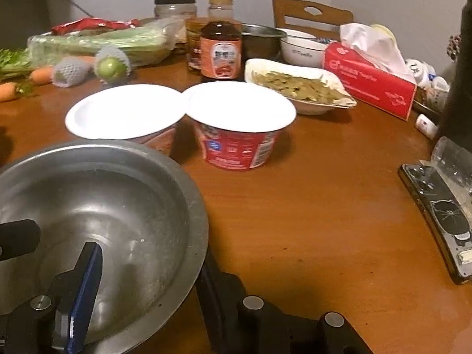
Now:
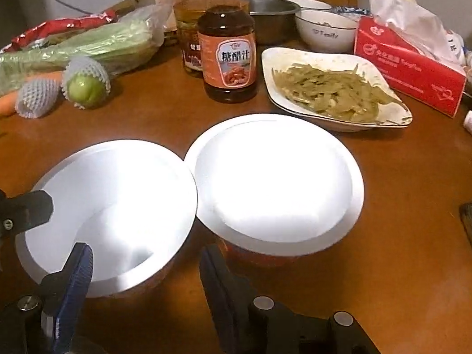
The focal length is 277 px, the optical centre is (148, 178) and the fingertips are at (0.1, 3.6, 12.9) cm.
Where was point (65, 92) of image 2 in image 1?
[95, 69]
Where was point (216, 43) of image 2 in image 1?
[211, 44]
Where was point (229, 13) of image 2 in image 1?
[224, 25]
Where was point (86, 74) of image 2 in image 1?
[114, 57]
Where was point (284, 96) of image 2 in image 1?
[256, 85]
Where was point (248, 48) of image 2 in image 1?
[235, 50]
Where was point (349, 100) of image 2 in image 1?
[308, 94]
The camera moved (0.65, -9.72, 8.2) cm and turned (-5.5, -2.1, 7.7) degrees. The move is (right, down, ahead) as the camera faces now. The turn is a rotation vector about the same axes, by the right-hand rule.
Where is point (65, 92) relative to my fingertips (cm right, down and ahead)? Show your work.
Same point in image 1: (95, 69)
Lens distortion: too large to triangulate
Estimated depth ≈ 32.2 cm
Right of the camera ≈ -10.4 cm
Down from the camera ≈ -10.6 cm
From the fingertips = (right, down, depth) − fingertips = (-10.4, -10.6, 32.2) − (0.1, 3.6, 12.9) = (-10.5, -14.2, 19.3) cm
Between the fingers? no
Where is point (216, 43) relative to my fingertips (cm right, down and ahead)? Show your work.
Same point in image 1: (211, 44)
Lens distortion: too large to triangulate
Estimated depth ≈ 24.0 cm
Right of the camera ≈ 6.5 cm
Down from the camera ≈ -13.1 cm
From the fingertips = (right, down, depth) − fingertips = (6.5, -13.1, 24.0) − (0.1, 3.6, 12.9) = (6.4, -16.7, 11.1) cm
Between the fingers? no
